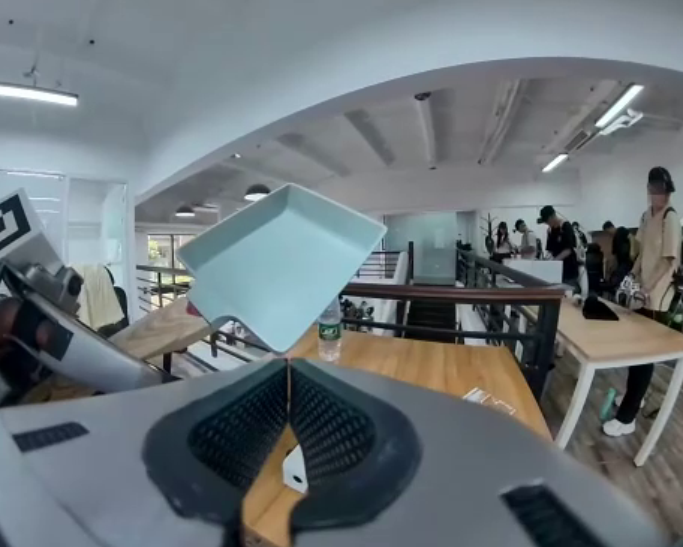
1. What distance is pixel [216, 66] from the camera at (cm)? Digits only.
157.8
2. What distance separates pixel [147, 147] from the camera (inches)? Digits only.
92.1
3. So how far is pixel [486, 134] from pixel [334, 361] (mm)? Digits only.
5621
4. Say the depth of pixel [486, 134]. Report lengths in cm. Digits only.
411.8
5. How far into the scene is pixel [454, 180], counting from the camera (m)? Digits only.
5.685
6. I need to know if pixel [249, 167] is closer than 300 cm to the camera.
no
